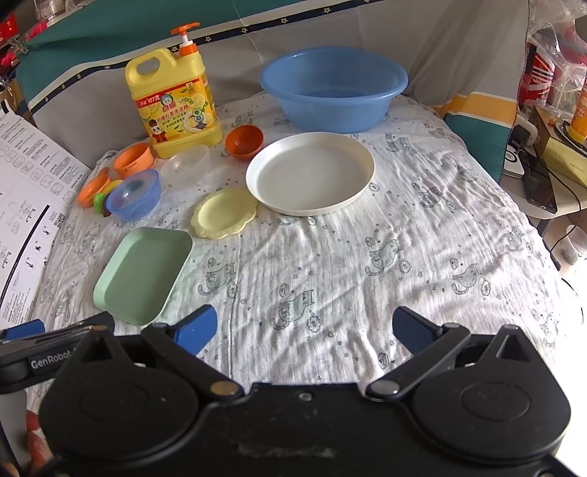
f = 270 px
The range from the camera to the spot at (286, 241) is three hundred twenty-nine millimetres.
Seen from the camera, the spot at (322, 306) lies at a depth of two hundred seventy-two millimetres.
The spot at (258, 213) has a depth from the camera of three hundred sixty-seven millimetres.
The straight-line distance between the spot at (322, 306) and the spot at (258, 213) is one hundred sixty-two millimetres.
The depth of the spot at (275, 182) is four hundred two millimetres.
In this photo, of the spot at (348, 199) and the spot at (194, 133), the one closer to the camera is the spot at (348, 199).
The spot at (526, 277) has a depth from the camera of two hundred fifty millimetres.
